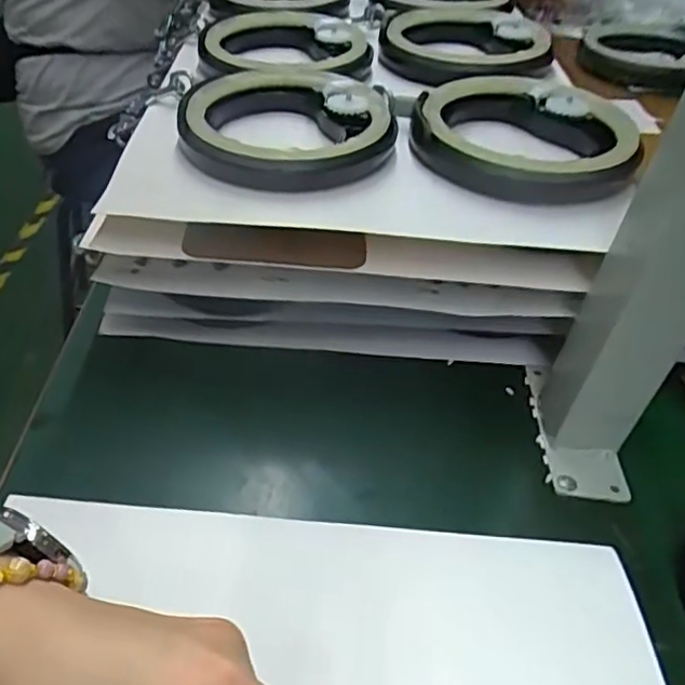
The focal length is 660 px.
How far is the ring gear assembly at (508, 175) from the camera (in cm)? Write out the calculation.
Opposite edges: (410, 133), (642, 146)
Physical size ≈ 14.1 cm
Size in the image = √((642 − 410)² + (146 − 133)²) = 232 px
Distance from the camera = focal length × physical size / size in the image = 660 × 14.1 / 232 = 40.1 cm
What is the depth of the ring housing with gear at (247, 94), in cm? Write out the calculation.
Opposite edges: (177, 129), (397, 129)
Physical size ≈ 13.6 cm
Size in the image = 397 − 177 = 220 px
Distance from the camera = focal length × physical size / size in the image = 660 × 13.6 / 220 = 40.8 cm
